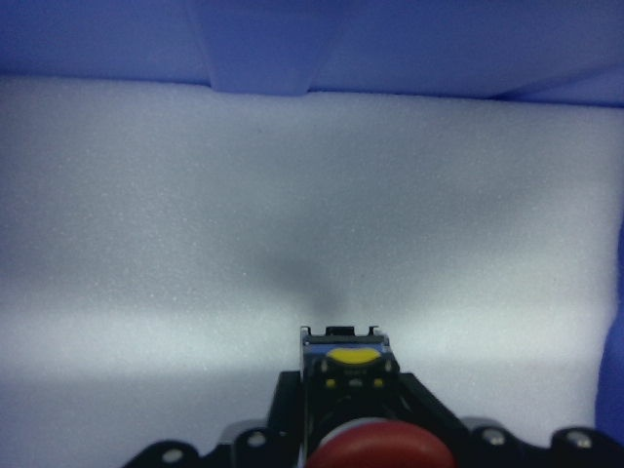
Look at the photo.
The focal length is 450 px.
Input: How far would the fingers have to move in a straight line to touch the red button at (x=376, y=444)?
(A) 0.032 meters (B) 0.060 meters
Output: (B) 0.060 meters
